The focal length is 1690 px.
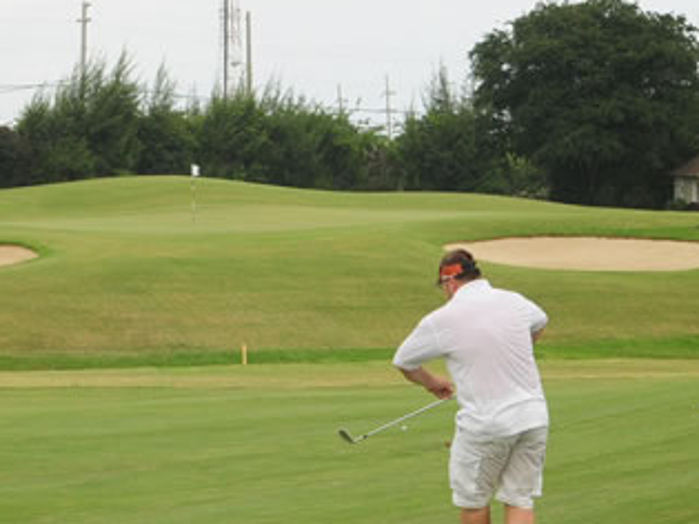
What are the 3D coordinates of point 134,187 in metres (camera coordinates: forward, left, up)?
(72.62, 9.29, 3.21)

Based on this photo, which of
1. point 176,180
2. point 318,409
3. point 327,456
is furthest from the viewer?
point 176,180

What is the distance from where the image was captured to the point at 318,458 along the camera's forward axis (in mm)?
18759

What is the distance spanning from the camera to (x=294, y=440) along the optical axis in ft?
66.6

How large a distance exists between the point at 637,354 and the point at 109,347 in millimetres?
12895

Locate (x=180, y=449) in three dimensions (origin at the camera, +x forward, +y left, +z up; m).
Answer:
(19.55, 1.96, -2.18)

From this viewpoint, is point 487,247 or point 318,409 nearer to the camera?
point 318,409

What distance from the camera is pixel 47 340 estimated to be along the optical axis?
3783cm

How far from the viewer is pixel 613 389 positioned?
1049 inches

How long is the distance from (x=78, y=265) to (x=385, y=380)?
1509 centimetres

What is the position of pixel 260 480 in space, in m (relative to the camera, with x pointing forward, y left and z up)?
(17.14, 0.90, -2.22)

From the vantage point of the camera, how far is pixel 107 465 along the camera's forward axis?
18299 millimetres

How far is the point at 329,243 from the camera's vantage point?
4942cm

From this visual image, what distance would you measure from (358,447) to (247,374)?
43.9ft

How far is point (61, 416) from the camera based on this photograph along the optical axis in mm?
22941

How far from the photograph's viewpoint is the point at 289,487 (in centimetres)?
1666

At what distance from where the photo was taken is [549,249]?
54.3m

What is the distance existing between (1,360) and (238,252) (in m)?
12.3

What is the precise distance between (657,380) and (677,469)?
46.0 ft

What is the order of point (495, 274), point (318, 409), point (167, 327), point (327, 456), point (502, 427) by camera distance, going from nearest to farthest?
point (502, 427), point (327, 456), point (318, 409), point (167, 327), point (495, 274)

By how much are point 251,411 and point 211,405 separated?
4.65 ft

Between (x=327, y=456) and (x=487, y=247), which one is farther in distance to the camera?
(x=487, y=247)

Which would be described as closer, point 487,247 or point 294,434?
point 294,434
